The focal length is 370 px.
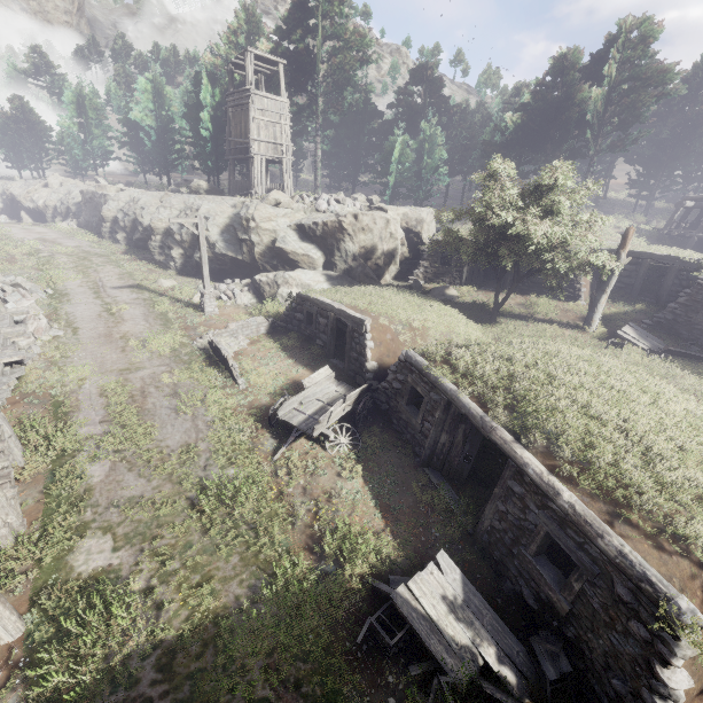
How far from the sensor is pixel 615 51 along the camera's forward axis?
2426 cm

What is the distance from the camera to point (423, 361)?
11227 mm

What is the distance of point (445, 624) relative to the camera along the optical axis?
6919 millimetres

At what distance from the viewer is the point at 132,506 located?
8.87 meters

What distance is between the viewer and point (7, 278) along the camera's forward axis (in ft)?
63.9

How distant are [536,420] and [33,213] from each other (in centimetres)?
5653

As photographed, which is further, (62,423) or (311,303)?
(311,303)

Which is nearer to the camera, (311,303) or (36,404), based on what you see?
(36,404)

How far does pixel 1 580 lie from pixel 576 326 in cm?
2169

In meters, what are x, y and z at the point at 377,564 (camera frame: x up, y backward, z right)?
(-4.82, -8.25, 0.60)

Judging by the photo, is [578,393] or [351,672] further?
[578,393]

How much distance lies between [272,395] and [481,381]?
7.46 meters

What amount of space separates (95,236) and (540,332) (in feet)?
117

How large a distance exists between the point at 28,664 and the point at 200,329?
1294 cm

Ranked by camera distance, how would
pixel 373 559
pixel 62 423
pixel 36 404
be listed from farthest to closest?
1. pixel 36 404
2. pixel 62 423
3. pixel 373 559

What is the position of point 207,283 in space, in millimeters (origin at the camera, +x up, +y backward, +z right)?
(3456, -18812, -7373)

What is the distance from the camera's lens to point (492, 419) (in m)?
8.90

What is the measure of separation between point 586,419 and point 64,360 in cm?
1731

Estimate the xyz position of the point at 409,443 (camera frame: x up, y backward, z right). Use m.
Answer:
(-2.98, -11.87, 1.91)

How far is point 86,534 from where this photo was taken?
814 centimetres

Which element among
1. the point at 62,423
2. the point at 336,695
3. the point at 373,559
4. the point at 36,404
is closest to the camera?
the point at 336,695

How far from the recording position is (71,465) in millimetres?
9666

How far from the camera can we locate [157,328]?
15.5 metres
